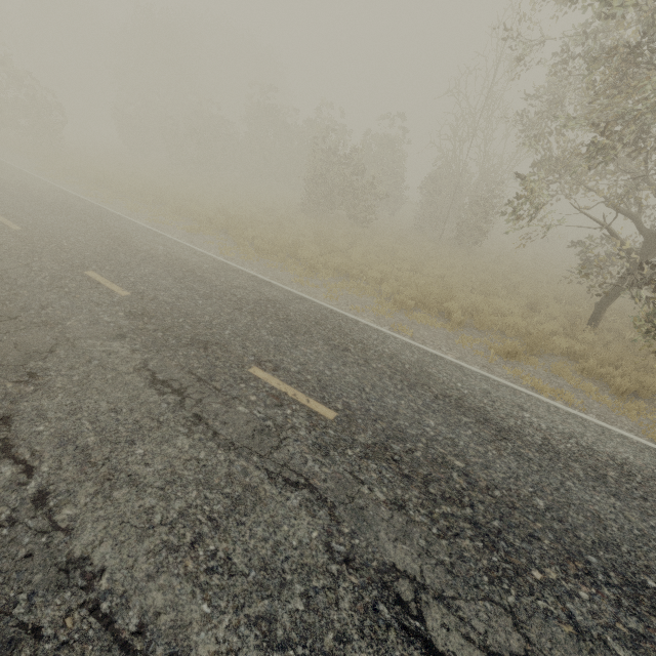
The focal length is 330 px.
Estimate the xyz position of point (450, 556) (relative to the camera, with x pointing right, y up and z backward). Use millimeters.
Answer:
(1252, -2332, -3354)

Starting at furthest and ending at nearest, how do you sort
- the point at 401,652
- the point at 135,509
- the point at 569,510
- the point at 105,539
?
the point at 569,510 → the point at 135,509 → the point at 105,539 → the point at 401,652

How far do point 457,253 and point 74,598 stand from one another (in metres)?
19.4

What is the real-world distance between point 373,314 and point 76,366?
21.9 ft

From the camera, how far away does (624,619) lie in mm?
3135

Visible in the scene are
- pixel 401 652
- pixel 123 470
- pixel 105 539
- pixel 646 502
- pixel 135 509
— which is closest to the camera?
pixel 401 652

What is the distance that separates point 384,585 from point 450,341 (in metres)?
6.47

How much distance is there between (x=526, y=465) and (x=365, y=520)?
272cm

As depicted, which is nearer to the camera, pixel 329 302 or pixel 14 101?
pixel 329 302

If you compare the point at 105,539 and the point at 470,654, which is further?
the point at 105,539

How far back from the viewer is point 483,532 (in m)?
3.65

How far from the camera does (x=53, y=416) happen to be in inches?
156

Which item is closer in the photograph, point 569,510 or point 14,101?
point 569,510

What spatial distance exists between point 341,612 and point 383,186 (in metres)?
24.8

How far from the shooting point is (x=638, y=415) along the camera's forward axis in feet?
23.3

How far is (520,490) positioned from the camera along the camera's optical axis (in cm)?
428

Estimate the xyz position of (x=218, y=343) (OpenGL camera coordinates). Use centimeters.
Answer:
(-196, -28, -588)

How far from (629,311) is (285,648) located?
1807 cm

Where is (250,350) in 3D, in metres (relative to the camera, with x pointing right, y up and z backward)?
(-1.39, -0.40, -5.91)

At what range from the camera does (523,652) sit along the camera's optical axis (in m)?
2.76

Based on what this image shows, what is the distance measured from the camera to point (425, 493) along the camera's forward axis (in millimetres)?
3949

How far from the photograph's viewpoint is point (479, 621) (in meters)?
2.90

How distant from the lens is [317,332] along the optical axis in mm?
7059
